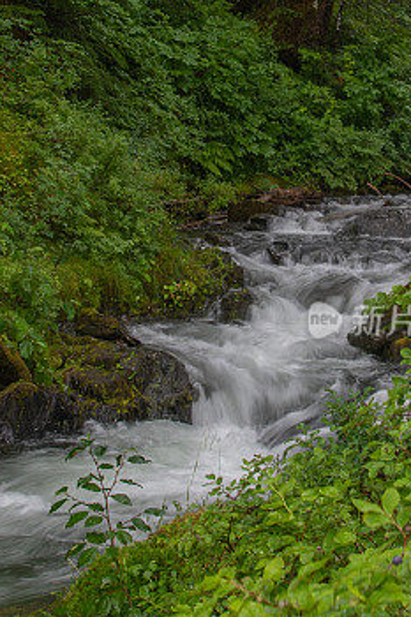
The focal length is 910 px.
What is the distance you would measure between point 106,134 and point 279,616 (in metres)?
9.88

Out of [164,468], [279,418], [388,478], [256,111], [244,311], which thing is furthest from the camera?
[256,111]

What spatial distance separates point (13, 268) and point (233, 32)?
9.61 meters

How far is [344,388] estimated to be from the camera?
353 inches

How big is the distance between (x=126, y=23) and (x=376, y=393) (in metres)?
8.44

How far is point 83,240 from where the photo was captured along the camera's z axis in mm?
9693

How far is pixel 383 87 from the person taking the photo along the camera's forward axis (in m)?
17.3

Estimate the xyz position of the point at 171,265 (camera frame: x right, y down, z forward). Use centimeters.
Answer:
(-40, -50, 1063)

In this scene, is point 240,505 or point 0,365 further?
point 0,365

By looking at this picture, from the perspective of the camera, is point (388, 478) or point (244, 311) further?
point (244, 311)

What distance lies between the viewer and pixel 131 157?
11931 mm

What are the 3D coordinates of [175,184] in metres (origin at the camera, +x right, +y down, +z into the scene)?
(-0.44, -1.77, 13.00)

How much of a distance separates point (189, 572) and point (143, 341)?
18.6ft

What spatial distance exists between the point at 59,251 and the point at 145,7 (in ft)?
23.6

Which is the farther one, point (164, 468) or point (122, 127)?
point (122, 127)

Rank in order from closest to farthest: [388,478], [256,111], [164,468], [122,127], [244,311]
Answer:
1. [388,478]
2. [164,468]
3. [244,311]
4. [122,127]
5. [256,111]

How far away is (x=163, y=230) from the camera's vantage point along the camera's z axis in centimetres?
1081

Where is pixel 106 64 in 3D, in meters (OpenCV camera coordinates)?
(-1.47, -3.62, 13.49)

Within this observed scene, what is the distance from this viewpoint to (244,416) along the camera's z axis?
875cm

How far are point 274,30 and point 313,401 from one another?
1043cm

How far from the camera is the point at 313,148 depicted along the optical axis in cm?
1565

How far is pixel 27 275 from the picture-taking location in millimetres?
7865

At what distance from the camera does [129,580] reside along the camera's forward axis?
3.94 metres
